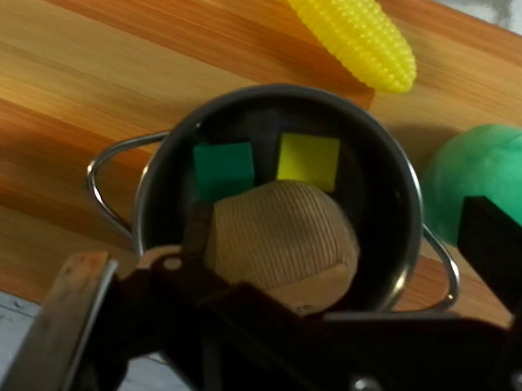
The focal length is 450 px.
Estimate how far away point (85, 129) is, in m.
0.277
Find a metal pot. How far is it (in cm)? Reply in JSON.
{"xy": [380, 194], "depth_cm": 22.3}
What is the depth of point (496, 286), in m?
0.138
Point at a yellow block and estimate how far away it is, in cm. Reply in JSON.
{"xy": [309, 153], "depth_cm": 22.9}
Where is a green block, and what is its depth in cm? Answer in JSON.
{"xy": [224, 163], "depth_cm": 22.3}
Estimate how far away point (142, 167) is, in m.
0.282
